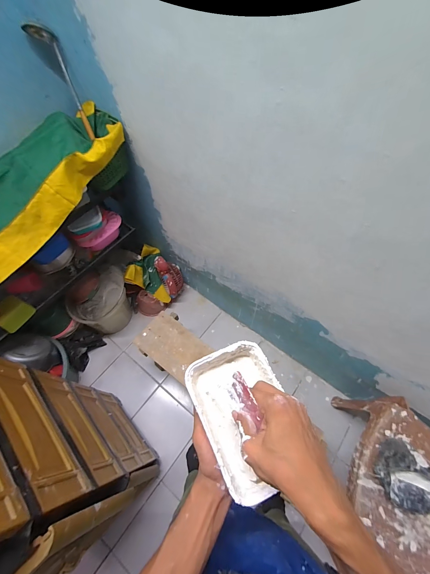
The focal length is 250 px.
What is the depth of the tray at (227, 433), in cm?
34.0
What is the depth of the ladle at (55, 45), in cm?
83.9
